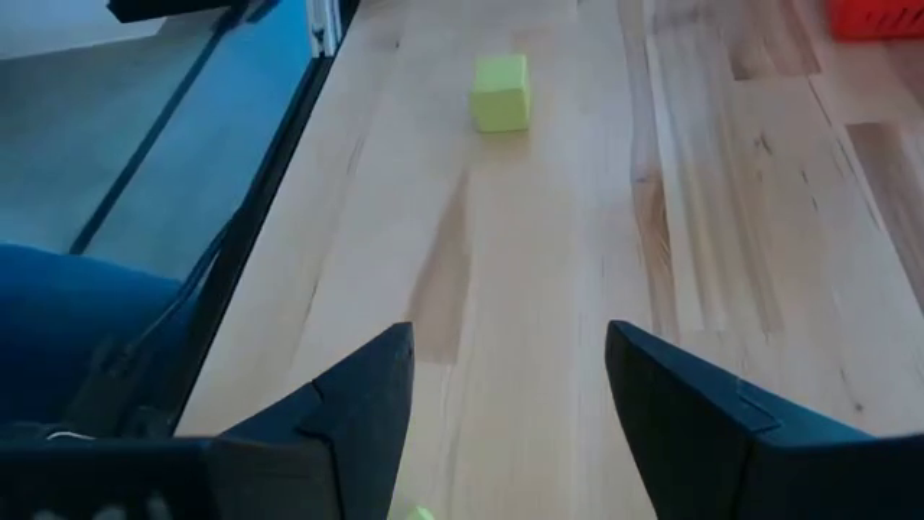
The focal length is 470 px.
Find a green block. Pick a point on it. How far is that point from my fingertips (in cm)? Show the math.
Where the fingertips would meet: pixel (516, 341), depth ≈ 10.9 cm
Green block: pixel (501, 90), depth ≈ 25.2 cm
Ahead = object depth − fingertip depth = 25.2 − 10.9 = 14.3 cm
Right of the fingertips ≈ 0.6 cm
Down from the fingertips ≈ -11.1 cm
Distance = √(ahead² + right² + down²) = √(14.3² + 0.6² + (-11.1)²) = 18.1 cm
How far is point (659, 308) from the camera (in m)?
0.20
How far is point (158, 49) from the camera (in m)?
2.26
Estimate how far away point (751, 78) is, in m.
0.26
